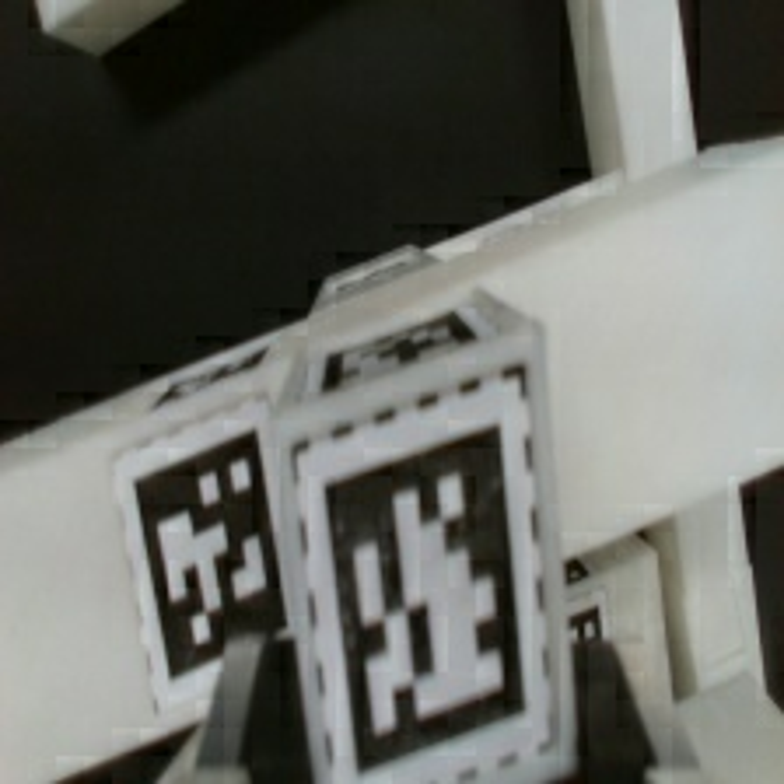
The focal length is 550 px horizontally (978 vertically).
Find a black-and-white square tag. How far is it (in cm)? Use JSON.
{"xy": [194, 502], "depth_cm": 10.2}
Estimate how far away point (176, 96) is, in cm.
18.3
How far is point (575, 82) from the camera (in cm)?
18.2
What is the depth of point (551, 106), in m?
0.18
